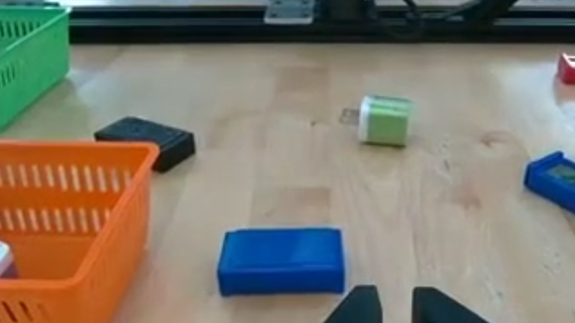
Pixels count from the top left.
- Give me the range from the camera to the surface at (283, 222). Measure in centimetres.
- 34.2 centimetres
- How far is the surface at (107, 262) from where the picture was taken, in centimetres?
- 25.3 centimetres
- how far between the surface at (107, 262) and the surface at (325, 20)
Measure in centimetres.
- 42.3 centimetres
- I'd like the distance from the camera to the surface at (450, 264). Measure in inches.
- 11.8 inches
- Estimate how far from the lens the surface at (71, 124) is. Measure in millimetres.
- 468 millimetres
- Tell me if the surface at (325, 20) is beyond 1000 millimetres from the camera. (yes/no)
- No
